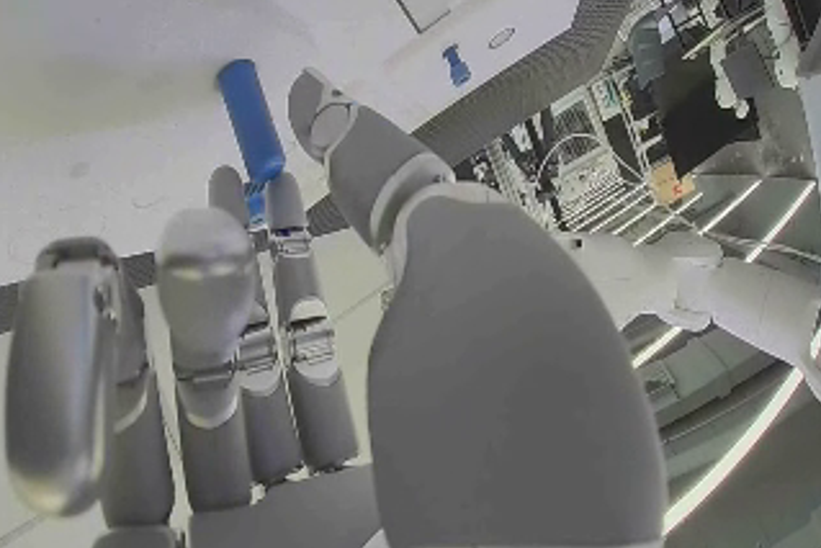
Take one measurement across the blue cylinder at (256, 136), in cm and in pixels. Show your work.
True size ≈ 4.8 cm
Opposite edges: (232, 64), (271, 178)
Size in the image = √((271 − 232)² + (178 − 64)²) = 120 px
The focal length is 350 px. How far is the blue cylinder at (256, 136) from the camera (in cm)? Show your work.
Distance = focal length × true size / size in the image = 350 × 4.8 / 120 = 14.0 cm
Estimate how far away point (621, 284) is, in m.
0.373
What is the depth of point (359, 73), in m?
0.200
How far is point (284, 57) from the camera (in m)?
0.157
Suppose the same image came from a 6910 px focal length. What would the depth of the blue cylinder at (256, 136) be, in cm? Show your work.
Distance = focal length × true size / size in the image = 6910 × 4.8 / 120 = 276.4 cm
